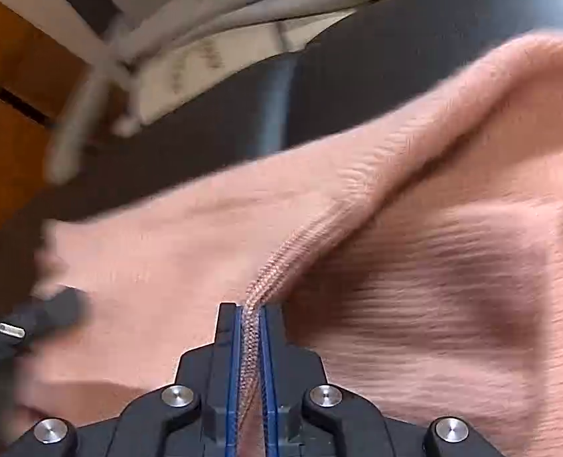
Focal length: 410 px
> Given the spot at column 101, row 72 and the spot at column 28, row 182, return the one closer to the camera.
spot at column 101, row 72
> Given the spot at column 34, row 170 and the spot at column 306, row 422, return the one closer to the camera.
spot at column 306, row 422
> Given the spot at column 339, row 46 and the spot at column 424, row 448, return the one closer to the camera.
spot at column 424, row 448
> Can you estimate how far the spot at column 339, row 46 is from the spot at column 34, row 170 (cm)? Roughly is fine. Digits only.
109
